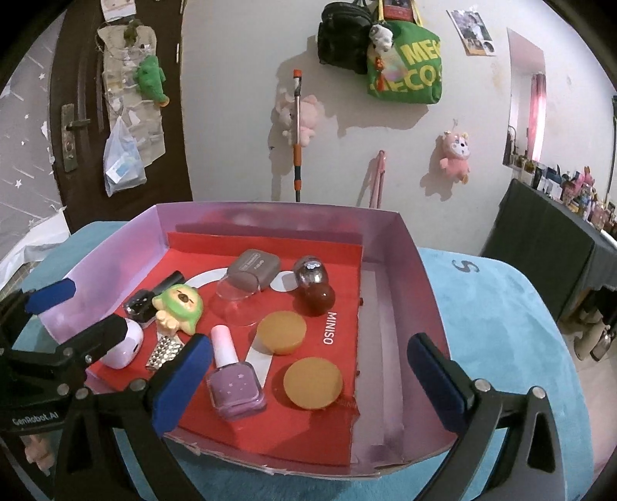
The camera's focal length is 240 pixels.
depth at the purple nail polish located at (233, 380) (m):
0.136
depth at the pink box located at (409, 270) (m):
0.182
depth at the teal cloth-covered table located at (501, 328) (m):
0.183
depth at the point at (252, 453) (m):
0.109
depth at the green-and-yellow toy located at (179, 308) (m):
0.172
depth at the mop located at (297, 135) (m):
0.892
